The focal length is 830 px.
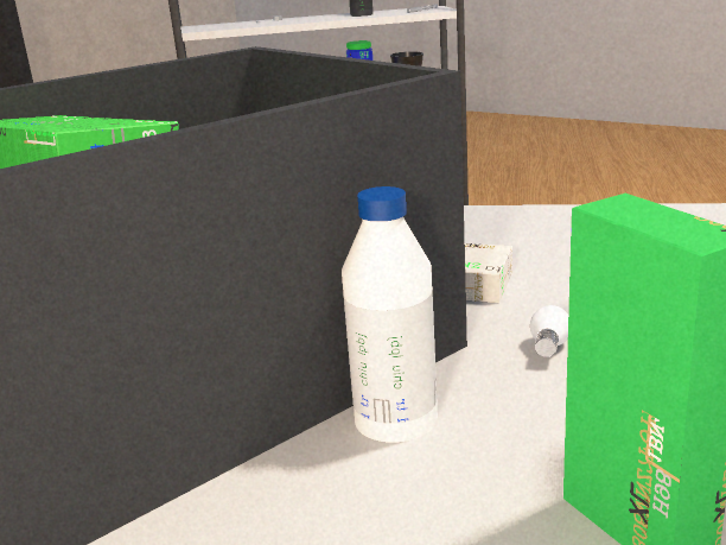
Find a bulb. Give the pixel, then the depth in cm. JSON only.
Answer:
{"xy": [549, 329], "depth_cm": 63.0}

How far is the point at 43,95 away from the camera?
64.8 centimetres

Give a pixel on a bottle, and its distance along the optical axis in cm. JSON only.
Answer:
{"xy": [389, 322], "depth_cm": 51.6}

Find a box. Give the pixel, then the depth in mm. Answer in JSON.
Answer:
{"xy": [654, 372], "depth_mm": 389}

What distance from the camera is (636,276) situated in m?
0.384

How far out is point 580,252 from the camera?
415 mm

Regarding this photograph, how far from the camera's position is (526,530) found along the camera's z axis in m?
0.463

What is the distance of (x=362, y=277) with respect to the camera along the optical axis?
0.512 m

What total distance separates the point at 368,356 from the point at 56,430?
188 mm

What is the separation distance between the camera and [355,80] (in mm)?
656

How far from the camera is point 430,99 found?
0.568m

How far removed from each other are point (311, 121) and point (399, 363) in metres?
0.162

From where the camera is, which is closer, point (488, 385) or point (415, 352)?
point (415, 352)

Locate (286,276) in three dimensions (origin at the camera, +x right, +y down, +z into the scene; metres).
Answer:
(-0.048, 0.002, 0.527)

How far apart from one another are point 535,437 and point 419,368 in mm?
91

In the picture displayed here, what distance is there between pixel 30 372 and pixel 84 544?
116 mm

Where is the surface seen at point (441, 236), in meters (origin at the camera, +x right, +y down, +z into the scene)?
(0.059, -0.026, 0.613)

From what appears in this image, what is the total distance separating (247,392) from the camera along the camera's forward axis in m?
0.530
